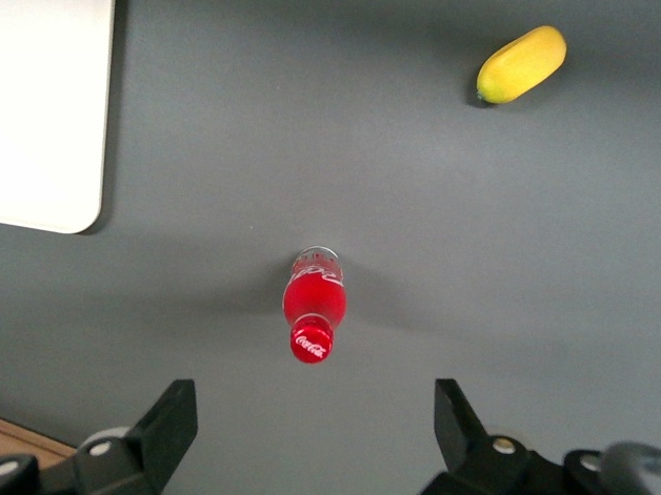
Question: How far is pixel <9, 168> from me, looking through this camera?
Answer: 0.405 meters

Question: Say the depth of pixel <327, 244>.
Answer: 0.431 meters

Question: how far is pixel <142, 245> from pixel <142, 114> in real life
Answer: 0.133 meters

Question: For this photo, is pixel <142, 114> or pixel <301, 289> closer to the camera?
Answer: pixel <301, 289>

